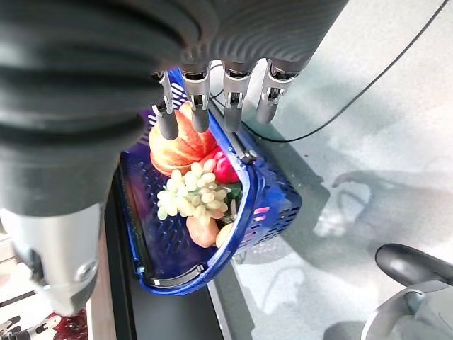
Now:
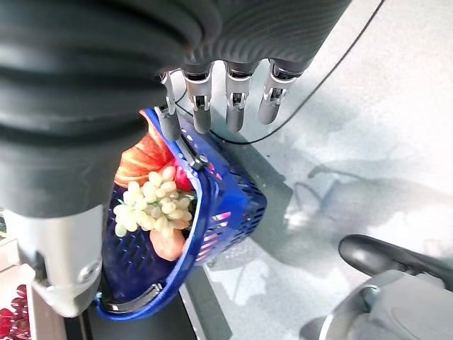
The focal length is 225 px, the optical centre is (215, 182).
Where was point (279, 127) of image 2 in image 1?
[321, 127]
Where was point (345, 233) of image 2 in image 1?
[383, 241]
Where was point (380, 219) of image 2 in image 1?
[424, 231]
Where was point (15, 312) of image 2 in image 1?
hidden
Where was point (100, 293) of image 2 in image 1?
[143, 268]
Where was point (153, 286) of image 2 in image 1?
[195, 266]
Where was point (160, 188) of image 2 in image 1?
[200, 178]
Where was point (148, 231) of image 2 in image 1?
[186, 218]
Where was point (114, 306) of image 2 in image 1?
[156, 280]
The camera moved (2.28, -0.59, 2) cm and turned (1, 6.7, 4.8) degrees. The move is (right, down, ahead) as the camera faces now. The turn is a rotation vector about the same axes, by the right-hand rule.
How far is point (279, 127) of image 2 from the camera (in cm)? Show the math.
In image 1: (321, 127)
Lens distortion: small
Without the rotation = (321, 127) rotated by (-1, -6.7, -4.8) degrees = (286, 126)
Disparity in x = 286 − 279 = 7 px, too small to triangulate
Depth by eye ≈ 59.2 cm
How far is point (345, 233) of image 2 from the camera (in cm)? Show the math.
In image 1: (383, 241)
Lens distortion: small
Without the rotation = (383, 241) rotated by (-1, -6.7, -4.8) degrees = (350, 228)
Disparity in x = 350 − 345 = 5 px, too small to triangulate
Depth by eye ≈ 50.4 cm
